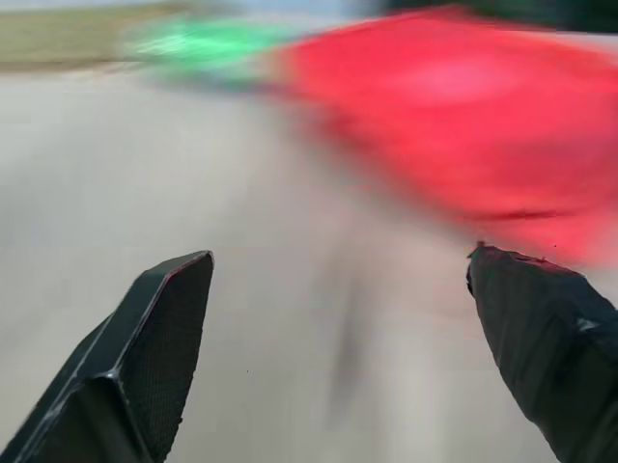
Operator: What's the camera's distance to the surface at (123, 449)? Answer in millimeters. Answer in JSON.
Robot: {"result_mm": 60}
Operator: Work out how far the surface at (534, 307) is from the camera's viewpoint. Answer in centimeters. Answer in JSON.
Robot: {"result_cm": 7.0}
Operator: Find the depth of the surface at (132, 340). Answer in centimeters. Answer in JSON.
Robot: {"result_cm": 6.0}
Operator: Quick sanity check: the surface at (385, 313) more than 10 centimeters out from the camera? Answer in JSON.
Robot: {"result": true}
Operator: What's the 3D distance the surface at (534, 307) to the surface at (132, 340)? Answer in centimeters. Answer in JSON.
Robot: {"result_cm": 7.1}
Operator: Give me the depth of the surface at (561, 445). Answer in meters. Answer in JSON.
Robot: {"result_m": 0.065}
